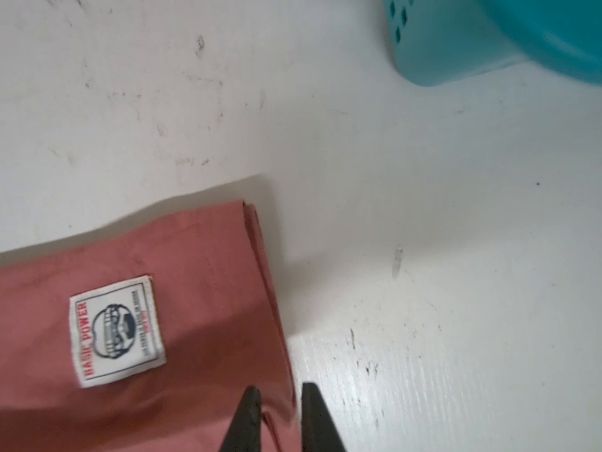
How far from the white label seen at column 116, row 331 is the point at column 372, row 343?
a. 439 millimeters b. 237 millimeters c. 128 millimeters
c. 128 millimeters
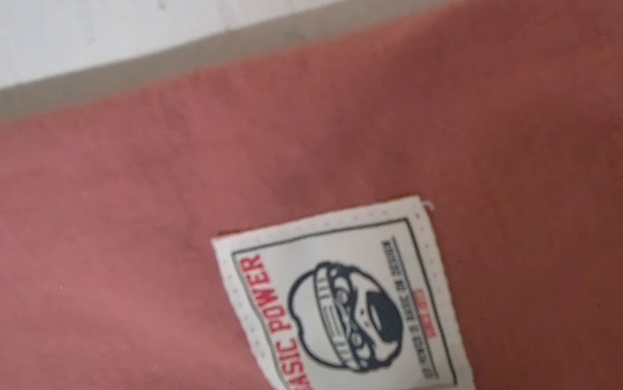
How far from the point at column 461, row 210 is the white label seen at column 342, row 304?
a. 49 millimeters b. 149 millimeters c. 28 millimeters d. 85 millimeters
c. 28 millimeters
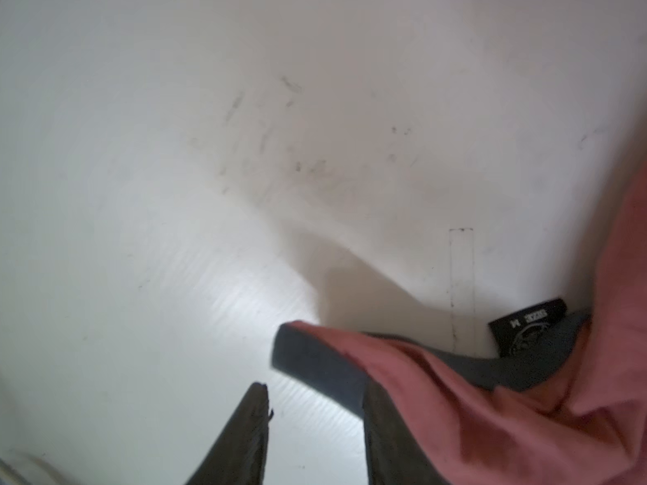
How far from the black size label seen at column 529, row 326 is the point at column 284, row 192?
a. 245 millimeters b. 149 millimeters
b. 149 millimeters
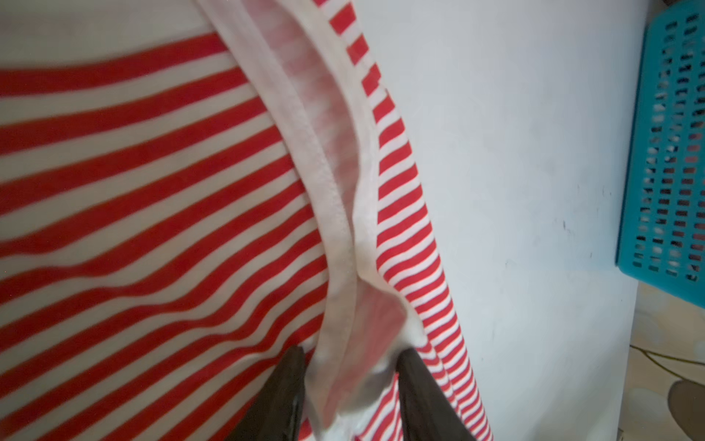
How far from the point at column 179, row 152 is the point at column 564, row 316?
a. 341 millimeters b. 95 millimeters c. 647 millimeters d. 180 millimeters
a. 341 millimeters
